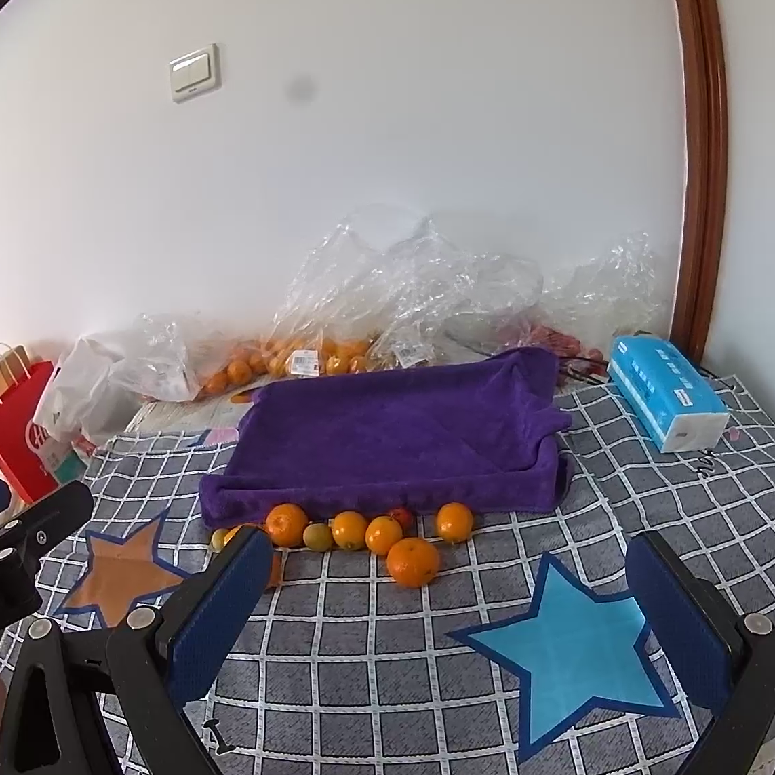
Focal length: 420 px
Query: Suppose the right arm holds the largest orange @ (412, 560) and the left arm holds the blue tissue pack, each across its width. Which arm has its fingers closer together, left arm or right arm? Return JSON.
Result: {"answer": "right arm"}
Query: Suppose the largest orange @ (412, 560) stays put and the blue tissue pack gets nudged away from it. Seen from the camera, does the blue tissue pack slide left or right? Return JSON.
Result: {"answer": "right"}
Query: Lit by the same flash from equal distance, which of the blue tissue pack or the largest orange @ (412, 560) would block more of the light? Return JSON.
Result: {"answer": "the blue tissue pack"}
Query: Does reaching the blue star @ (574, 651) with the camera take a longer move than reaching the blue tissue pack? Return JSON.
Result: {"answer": "no"}
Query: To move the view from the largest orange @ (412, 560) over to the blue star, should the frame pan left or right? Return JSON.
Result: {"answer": "right"}
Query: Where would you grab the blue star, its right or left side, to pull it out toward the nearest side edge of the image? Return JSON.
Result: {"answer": "right"}
